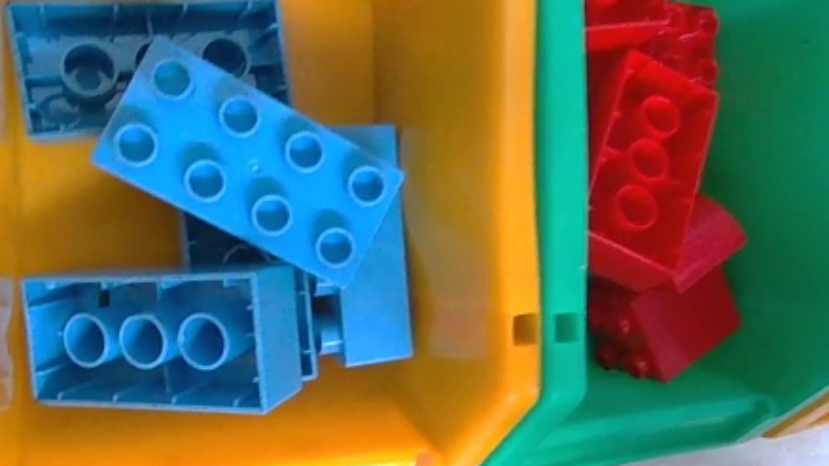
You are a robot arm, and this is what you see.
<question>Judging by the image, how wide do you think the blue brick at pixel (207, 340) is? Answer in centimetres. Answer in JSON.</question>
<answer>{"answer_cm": 3.1}</answer>
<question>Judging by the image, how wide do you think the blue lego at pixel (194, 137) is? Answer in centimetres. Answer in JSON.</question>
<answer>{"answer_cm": 3.1}</answer>
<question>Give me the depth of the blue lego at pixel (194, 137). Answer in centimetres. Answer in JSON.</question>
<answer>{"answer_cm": 16.4}</answer>
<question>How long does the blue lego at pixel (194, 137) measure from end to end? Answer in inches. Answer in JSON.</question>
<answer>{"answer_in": 2.4}</answer>
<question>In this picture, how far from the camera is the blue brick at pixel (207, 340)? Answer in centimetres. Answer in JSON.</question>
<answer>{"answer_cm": 17.1}</answer>
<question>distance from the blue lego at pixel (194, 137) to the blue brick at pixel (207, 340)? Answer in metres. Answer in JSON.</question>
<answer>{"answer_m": 0.046}</answer>
